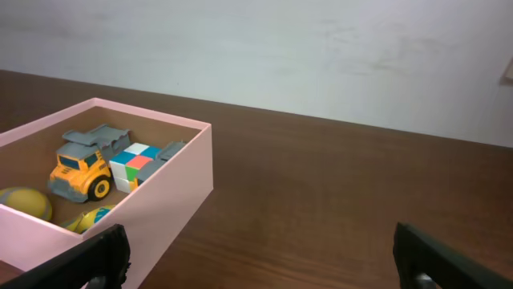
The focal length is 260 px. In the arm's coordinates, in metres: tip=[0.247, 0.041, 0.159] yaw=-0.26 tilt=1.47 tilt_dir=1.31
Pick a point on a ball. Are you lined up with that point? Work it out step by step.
Ball: pixel (22, 199)
Going straight down, the gripper lands: below the image
Offset right in the image ≈ -0.229 m
Offset up in the image ≈ 0.130 m
Image right, in the arm's axes = (cos(yaw), sin(yaw)) = (cos(-0.26), sin(-0.26)) = (0.966, -0.257)
Image up, in the arm's axes = (-sin(yaw), cos(yaw)) = (0.257, 0.966)
Move = offset right · image right + offset up · image up = -0.229 · (0.966, -0.257) + 0.130 · (0.257, 0.966) = (-0.188, 0.184) m
Goal = tip + move = (0.247, 0.041) + (-0.188, 0.184) = (0.059, 0.225) m
Length of the move = √((-0.188)² + 0.184²) = 0.263 m
Lined up (within 0.02 m)? 0.263 ≥ 0.02, so no
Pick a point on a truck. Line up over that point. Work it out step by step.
Truck: pixel (81, 176)
Going straight down, the gripper lands: below the image
Offset right in the image ≈ -0.202 m
Offset up in the image ≈ 0.183 m
Image right, in the arm's axes = (cos(yaw), sin(yaw)) = (cos(-0.26), sin(-0.26)) = (0.966, -0.257)
Image up, in the arm's axes = (-sin(yaw), cos(yaw)) = (0.257, 0.966)
Move = offset right · image right + offset up · image up = -0.202 · (0.966, -0.257) + 0.183 · (0.257, 0.966) = (-0.148, 0.229) m
Goal = tip + move = (0.247, 0.041) + (-0.148, 0.229) = (0.099, 0.270) m
Length of the move = √((-0.148)² + 0.229²) = 0.273 m
Already lined up (within 0.02 m)? 0.273 ≥ 0.02, so no
